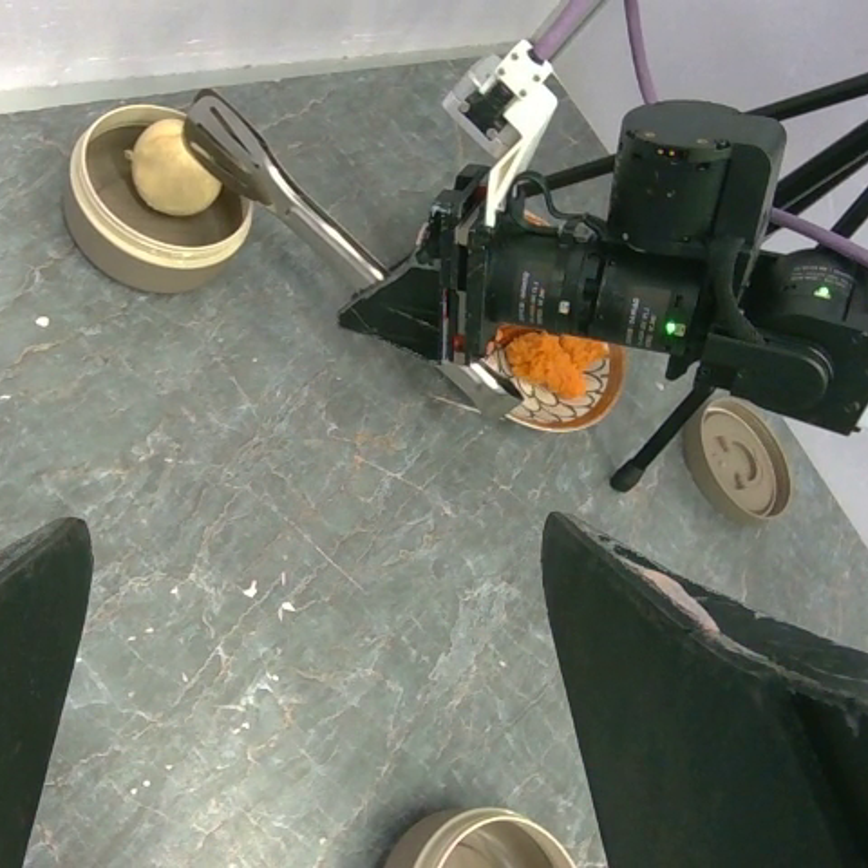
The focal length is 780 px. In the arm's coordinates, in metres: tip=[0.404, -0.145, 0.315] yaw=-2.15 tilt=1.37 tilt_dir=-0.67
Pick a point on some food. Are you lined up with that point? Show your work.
Food: at (174, 181)
Where the gripper would land if it went straight down: (80, 718)
Offset right in the image: about 0.010 m
Offset up in the image: about 0.319 m
Image right, in the arm's axes = (cos(yaw), sin(yaw)) = (cos(-2.15), sin(-2.15)) = (-0.547, -0.837)
Image up, in the arm's axes = (-sin(yaw), cos(yaw)) = (0.837, -0.547)
Move = offset right * image right + offset up * image up = 0.010 * (-0.547, -0.837) + 0.319 * (0.837, -0.547) = (0.262, -0.183) m
New position = tip + move = (0.404, -0.145) + (0.262, -0.183) = (0.666, -0.328) m
Length of the move = sqrt(0.262^2 + (-0.183)^2) = 0.320 m
Lined up (within 0.02 m)? 0.320 >= 0.02, so no
